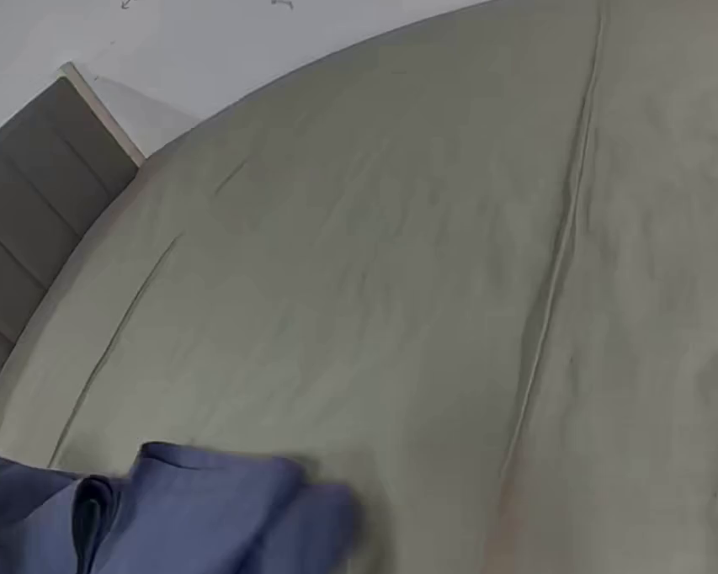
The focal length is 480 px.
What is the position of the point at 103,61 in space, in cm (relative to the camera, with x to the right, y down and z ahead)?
(-69.8, -63.0, 112.2)

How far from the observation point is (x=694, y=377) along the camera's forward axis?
180 mm

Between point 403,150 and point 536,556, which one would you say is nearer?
point 536,556

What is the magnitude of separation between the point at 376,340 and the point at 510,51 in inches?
18.93

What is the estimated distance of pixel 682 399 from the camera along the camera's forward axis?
0.18 meters

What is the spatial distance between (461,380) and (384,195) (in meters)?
0.22

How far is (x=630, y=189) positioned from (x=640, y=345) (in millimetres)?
134

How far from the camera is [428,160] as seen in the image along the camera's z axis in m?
0.43

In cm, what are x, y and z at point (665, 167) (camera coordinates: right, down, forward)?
(21.0, -9.7, 29.0)

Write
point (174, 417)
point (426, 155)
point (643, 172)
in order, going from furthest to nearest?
point (426, 155) > point (174, 417) > point (643, 172)

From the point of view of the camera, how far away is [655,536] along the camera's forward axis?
0.14 meters

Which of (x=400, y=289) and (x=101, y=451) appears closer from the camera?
(x=400, y=289)

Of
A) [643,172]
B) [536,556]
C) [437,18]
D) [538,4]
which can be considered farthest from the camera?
[437,18]

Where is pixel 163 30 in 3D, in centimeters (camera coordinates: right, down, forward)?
(-50.1, -64.8, 105.6)

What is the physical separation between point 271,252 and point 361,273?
126 millimetres

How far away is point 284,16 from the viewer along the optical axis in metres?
1.01

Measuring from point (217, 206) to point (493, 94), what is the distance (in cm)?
36.2

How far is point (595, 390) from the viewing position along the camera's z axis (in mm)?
201

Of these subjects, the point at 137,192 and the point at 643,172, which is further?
the point at 137,192

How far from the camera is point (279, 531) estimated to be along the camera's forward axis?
0.22 metres

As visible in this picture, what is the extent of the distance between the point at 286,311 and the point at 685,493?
0.29 m

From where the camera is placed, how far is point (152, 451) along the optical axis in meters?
0.33

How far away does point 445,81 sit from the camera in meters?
0.58
